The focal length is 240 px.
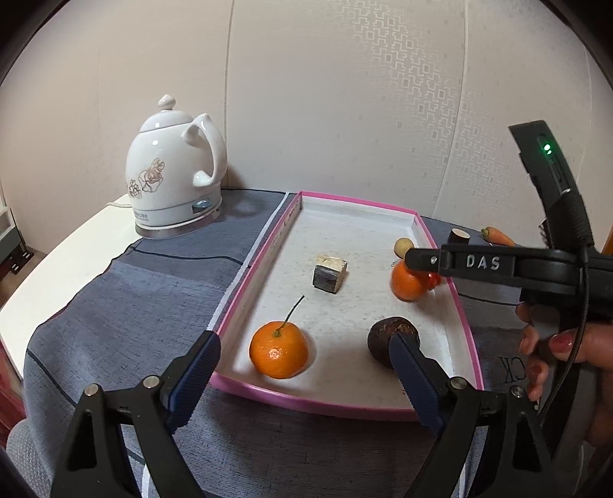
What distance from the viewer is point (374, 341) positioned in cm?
16.1

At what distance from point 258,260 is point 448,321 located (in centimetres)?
18.8

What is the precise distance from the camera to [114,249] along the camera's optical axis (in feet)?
0.84

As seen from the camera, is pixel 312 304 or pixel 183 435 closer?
pixel 183 435

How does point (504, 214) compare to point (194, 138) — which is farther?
point (504, 214)

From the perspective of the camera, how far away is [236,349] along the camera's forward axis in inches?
6.50

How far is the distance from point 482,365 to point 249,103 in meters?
0.47

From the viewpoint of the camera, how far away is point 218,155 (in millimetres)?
230

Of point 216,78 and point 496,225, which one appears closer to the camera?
point 216,78

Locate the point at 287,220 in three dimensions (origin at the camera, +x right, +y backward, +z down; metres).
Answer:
(-0.022, -0.296, -0.060)

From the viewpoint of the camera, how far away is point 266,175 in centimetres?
39.6

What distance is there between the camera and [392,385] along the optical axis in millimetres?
148

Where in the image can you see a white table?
(58, 268)

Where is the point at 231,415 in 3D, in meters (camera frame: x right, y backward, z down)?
(-0.047, -0.125, 0.096)

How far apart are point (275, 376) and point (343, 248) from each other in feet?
0.60

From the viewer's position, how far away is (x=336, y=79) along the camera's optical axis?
0.905ft

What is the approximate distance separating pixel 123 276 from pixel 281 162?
303 millimetres

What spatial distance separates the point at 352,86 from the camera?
0.913 ft
